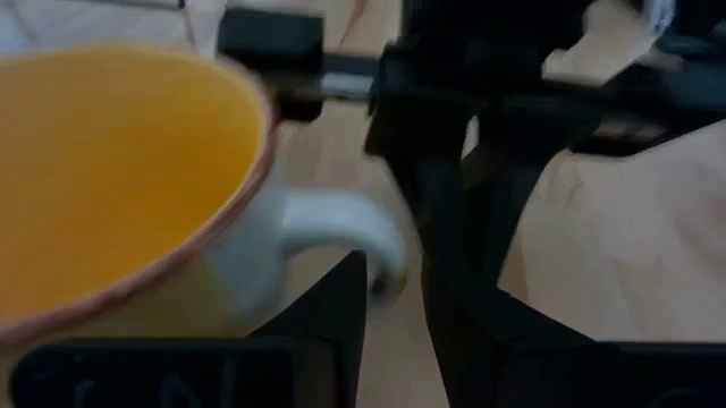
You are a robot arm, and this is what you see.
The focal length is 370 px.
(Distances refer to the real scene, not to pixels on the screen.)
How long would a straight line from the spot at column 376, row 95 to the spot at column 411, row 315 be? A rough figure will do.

Roughly 10 centimetres

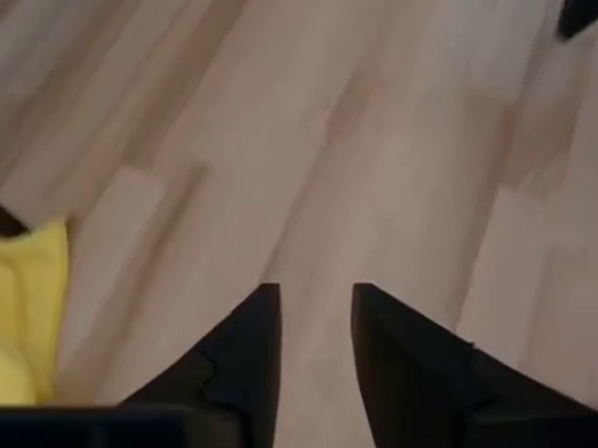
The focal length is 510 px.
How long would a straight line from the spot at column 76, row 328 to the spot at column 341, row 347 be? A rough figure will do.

Roughly 18 centimetres

